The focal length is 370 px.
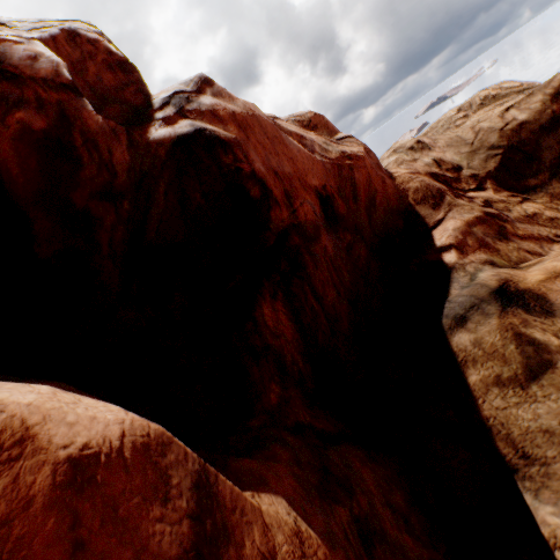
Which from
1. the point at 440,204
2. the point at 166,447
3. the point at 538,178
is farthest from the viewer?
the point at 538,178

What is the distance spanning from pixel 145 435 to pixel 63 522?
27.1 inches

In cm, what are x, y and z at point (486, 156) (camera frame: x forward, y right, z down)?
(1188, 695, -415)

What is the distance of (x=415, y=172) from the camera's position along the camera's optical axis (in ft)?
38.5

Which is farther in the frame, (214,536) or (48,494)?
(214,536)

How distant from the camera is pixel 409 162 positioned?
12.8 meters

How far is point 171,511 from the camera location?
7.66 feet

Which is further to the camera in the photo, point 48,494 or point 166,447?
point 166,447

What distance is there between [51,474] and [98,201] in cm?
419

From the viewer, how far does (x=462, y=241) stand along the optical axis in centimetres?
819

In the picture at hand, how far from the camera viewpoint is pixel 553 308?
18.6 feet

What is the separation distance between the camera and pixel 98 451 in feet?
7.44

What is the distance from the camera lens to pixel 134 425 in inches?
102

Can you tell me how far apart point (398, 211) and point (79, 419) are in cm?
945

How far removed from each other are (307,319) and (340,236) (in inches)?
120

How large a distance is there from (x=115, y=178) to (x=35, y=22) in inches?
202

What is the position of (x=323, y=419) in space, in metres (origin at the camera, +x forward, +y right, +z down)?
(5.24, 0.63, 1.96)

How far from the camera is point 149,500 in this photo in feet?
7.43

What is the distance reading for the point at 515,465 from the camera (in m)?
4.44

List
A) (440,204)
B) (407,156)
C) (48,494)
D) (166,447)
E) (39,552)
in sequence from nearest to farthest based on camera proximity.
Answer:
1. (39,552)
2. (48,494)
3. (166,447)
4. (440,204)
5. (407,156)

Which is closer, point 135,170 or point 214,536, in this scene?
point 214,536

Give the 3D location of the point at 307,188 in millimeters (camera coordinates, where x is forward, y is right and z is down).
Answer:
(7877, 614, -1988)

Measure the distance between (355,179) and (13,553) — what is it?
8836 millimetres
